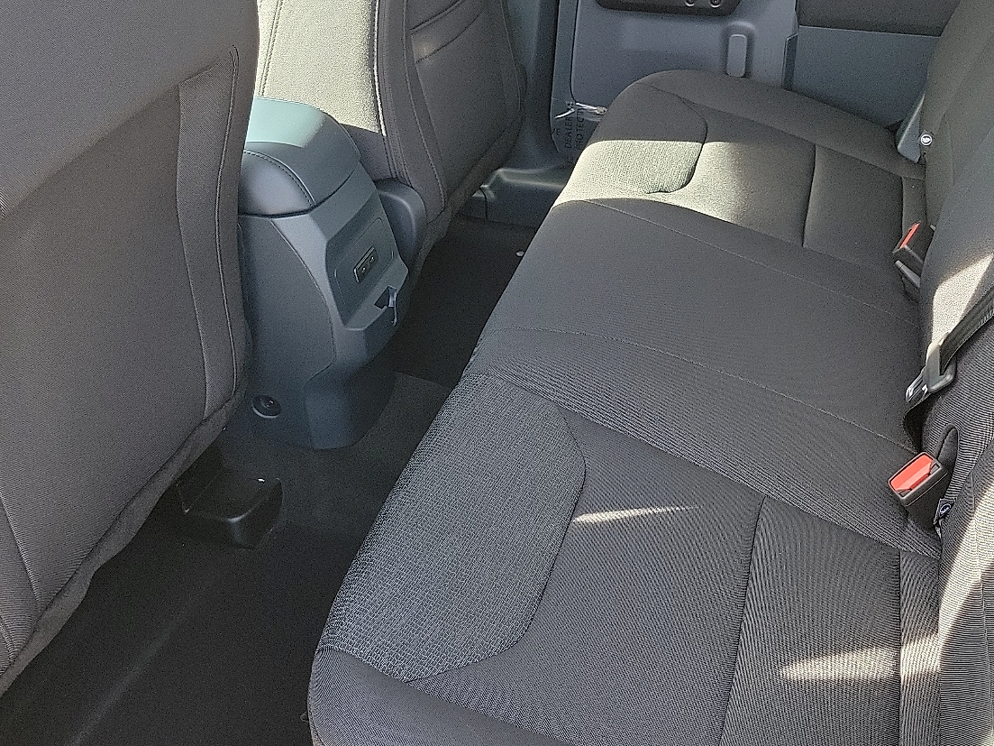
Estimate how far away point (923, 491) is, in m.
1.01
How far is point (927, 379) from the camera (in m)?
1.15
